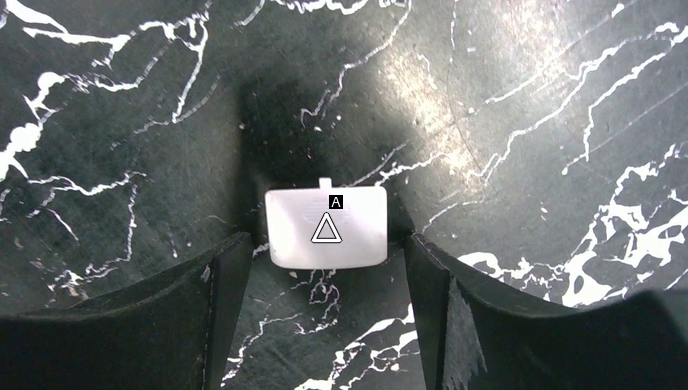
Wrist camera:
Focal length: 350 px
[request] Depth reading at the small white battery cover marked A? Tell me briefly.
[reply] Measured from the camera, the small white battery cover marked A is 144mm away.
